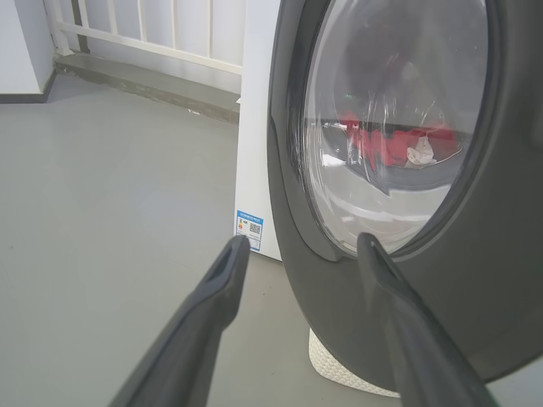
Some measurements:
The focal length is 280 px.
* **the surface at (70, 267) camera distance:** 63.5 centimetres
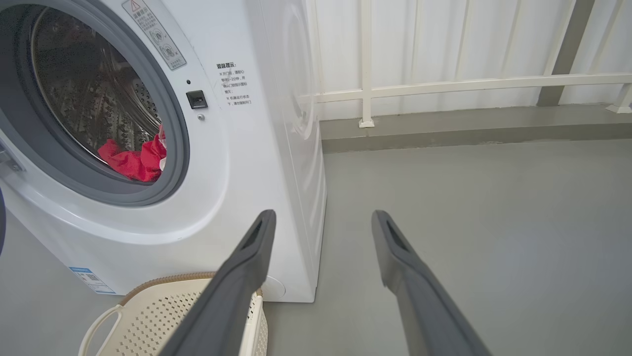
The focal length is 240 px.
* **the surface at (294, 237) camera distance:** 38.9 centimetres
